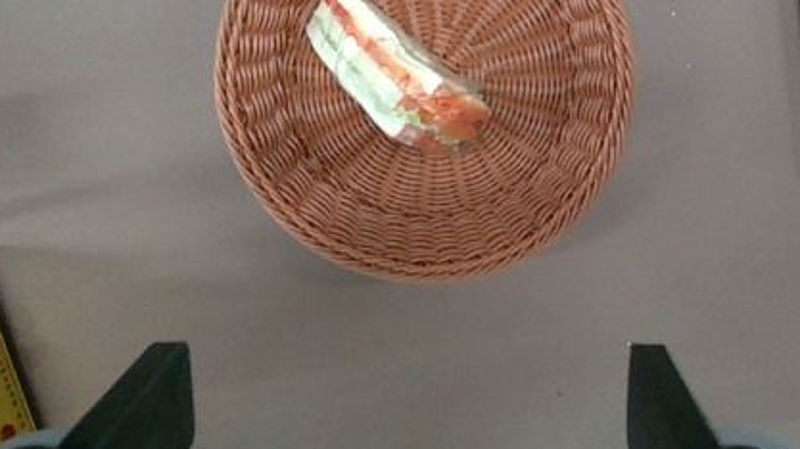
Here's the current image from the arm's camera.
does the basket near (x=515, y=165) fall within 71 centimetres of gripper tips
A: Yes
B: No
A
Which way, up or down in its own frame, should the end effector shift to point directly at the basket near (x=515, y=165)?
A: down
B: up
A
